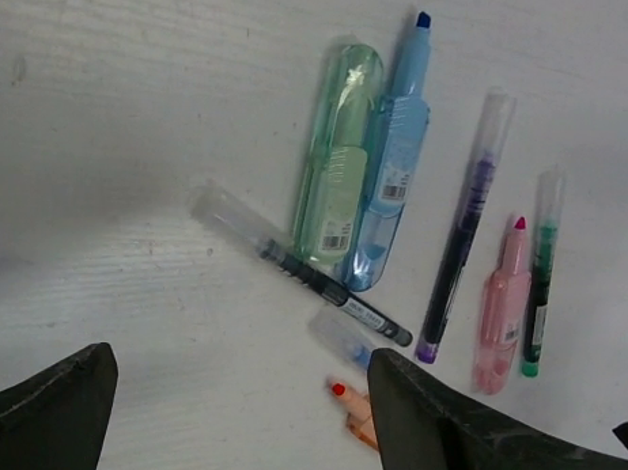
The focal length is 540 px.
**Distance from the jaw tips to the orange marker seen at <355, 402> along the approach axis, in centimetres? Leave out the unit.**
5.3

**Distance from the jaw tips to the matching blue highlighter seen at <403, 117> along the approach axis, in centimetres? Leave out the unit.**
11.2

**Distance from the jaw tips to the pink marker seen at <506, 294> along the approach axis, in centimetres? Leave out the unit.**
11.0

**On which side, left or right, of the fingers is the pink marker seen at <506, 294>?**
right

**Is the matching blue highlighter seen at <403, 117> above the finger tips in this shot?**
yes

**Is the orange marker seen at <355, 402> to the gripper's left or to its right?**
right

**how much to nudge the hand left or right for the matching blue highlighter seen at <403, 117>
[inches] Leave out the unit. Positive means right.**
2.5

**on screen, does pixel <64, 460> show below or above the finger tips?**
below

